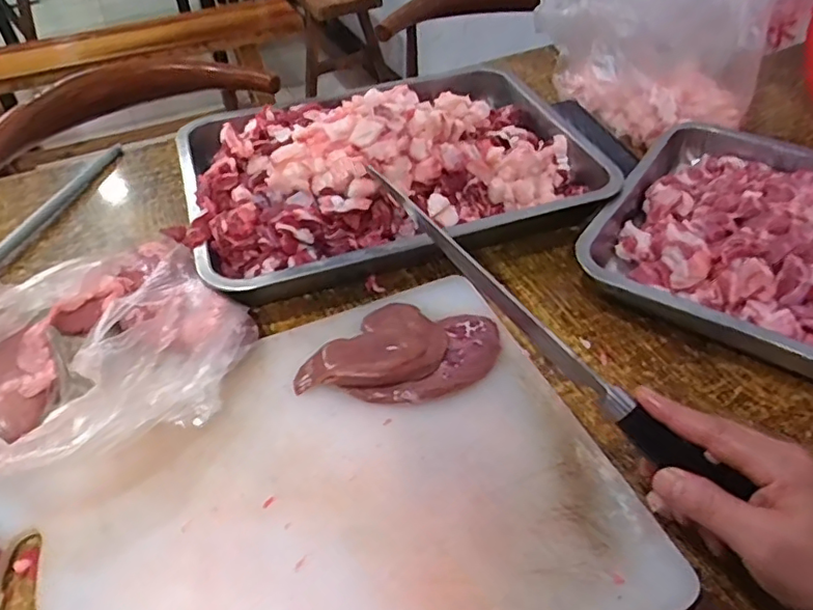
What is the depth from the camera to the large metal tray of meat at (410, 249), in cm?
58.7
